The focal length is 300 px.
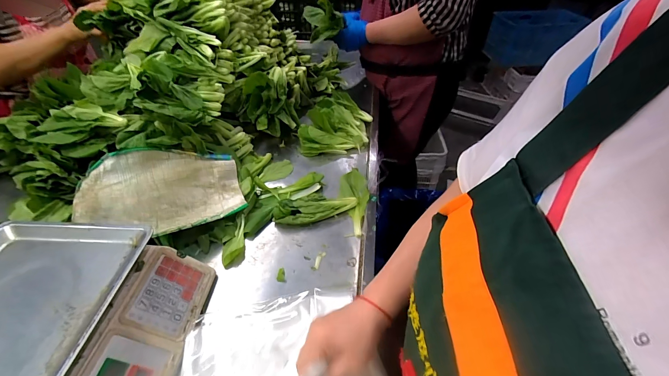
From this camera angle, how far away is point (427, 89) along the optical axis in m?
0.934

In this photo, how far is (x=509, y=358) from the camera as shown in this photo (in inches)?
7.13

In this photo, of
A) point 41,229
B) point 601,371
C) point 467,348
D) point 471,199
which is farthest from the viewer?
point 41,229

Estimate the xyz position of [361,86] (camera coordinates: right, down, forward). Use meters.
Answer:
(0.095, -0.360, 1.058)

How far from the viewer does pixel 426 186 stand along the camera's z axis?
5.779ft

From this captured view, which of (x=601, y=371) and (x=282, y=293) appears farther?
(x=282, y=293)

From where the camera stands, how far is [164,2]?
2.408 ft

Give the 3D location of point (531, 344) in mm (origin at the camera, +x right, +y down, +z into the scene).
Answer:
(117, 93, 177)

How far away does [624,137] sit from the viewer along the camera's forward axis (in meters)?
0.174

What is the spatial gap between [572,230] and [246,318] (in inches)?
16.56

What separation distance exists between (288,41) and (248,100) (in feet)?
1.073

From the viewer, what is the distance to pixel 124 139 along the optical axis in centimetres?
59.3

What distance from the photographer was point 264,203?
24.98 inches

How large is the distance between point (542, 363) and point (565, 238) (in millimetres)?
75

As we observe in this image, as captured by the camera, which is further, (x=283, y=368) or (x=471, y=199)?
(x=283, y=368)

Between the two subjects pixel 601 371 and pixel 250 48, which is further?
pixel 250 48

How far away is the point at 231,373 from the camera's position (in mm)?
388

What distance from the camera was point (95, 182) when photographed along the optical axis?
569 millimetres

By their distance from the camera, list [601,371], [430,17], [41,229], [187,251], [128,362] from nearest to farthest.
[601,371] < [128,362] < [41,229] < [187,251] < [430,17]

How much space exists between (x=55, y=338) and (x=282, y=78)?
2.315ft

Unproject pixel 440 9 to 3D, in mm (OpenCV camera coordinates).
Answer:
(254, -429, 716)

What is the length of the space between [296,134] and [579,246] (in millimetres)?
722

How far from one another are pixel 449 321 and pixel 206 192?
0.550 meters
